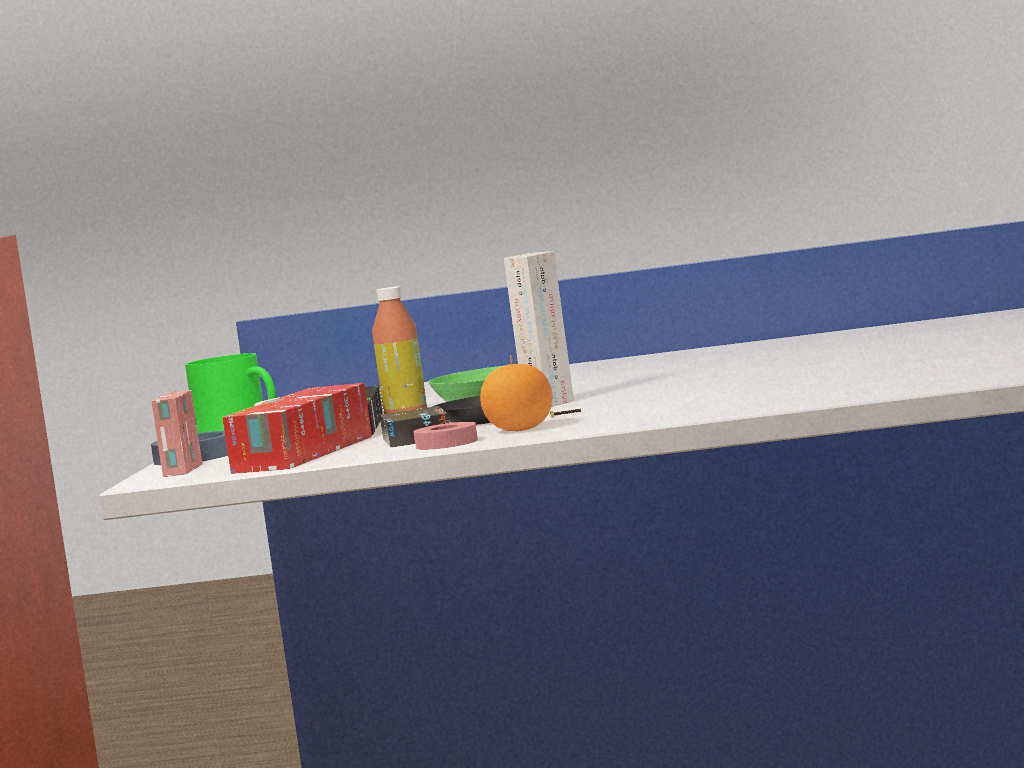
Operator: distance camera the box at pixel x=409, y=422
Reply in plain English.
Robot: Estimated at 3.06 meters.
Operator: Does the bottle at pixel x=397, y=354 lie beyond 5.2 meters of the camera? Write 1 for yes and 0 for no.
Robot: 0
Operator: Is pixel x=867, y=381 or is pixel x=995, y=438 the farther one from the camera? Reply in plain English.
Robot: Pixel x=995, y=438 is more distant.
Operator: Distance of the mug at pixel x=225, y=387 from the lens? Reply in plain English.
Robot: It's about 3.34 meters away.
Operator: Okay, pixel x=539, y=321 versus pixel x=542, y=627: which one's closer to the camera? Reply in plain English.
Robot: Pixel x=539, y=321 is nearer the lens.
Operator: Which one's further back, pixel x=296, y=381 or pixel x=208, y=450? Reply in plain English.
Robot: Pixel x=296, y=381 is further away.
